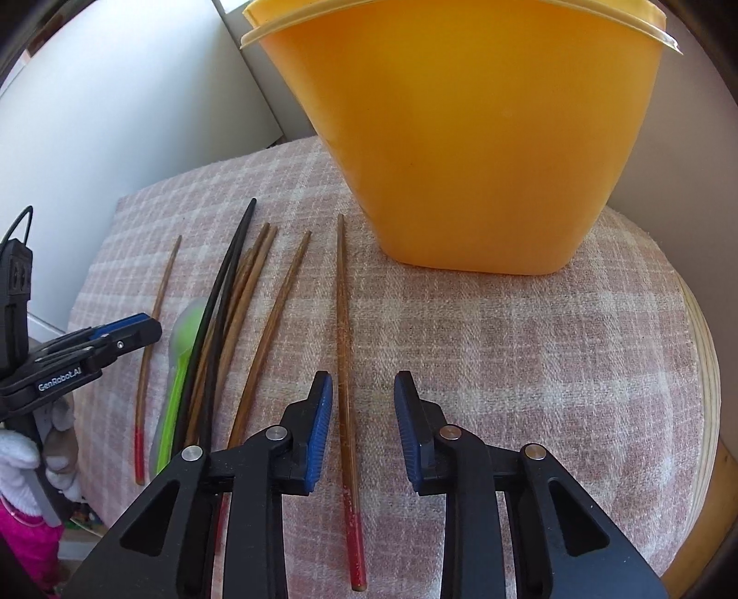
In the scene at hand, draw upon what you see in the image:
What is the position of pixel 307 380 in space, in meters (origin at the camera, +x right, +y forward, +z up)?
(-0.029, 0.138, -0.038)

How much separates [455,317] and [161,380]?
197 millimetres

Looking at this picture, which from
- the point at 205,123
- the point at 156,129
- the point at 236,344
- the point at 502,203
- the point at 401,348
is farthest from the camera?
the point at 205,123

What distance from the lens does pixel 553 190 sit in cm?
7.2

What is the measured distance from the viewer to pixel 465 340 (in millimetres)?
126

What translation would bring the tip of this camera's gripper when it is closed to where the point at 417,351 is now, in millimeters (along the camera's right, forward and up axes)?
(24, 1, 15)

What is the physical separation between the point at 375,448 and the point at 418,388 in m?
0.034

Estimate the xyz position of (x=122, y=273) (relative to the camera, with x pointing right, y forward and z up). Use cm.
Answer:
(-27.0, 23.0, 3.7)

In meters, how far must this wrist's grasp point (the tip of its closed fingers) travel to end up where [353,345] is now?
0.021

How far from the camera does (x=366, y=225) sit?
170 millimetres

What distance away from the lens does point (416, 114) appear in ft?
0.198

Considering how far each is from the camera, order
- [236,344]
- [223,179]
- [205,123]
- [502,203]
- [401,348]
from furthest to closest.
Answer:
[205,123], [223,179], [236,344], [401,348], [502,203]

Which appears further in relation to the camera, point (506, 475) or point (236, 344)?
point (236, 344)

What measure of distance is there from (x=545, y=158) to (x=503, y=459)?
0.292 feet

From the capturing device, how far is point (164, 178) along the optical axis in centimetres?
36.1

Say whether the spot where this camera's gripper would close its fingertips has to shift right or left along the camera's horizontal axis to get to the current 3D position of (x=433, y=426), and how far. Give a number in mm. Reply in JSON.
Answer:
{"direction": "right", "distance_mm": 21}

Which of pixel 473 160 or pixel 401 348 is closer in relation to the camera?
pixel 473 160

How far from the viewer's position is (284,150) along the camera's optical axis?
0.753 ft

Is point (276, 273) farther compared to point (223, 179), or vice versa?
point (223, 179)

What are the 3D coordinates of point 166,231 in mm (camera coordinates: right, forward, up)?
(-201, 230, 76)

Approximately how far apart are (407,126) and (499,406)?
0.370ft

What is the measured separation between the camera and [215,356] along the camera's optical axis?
5.90 inches

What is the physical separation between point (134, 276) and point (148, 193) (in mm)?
158

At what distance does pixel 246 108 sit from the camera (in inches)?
15.78

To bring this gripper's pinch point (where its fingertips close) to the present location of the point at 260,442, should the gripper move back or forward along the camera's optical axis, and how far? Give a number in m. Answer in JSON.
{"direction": "back", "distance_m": 0.057}

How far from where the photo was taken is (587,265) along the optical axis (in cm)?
12.2

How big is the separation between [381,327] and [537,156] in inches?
4.06
